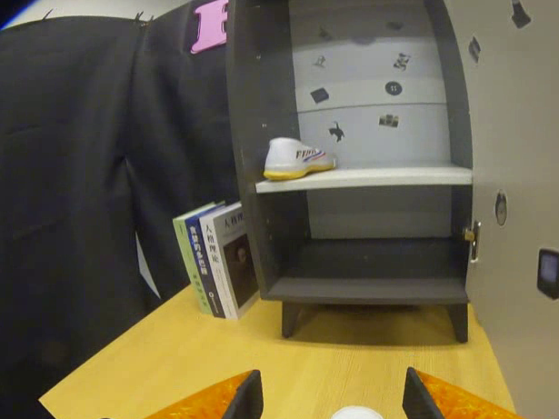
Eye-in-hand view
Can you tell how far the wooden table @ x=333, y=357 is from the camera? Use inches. 16.3 in
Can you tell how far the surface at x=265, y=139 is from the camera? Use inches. 19.7 in
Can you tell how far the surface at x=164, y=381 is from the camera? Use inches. 16.2 in
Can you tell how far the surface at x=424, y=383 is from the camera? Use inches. 3.8 in
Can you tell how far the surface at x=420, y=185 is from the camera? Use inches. 24.2 in
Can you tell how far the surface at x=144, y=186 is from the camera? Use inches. 37.3 in
